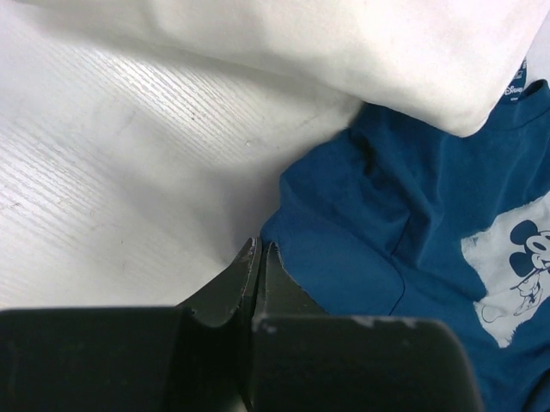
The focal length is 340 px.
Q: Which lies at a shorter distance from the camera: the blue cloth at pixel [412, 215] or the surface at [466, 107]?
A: the surface at [466, 107]
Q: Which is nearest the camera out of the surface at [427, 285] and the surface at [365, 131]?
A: the surface at [365, 131]
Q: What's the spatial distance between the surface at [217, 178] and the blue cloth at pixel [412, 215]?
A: 6.3 inches
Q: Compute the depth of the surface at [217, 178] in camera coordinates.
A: 8.8 inches
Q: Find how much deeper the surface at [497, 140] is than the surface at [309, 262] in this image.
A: 1.6 inches
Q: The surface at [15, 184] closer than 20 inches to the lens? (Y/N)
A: Y
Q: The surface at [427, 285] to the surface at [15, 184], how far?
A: 12.5 inches
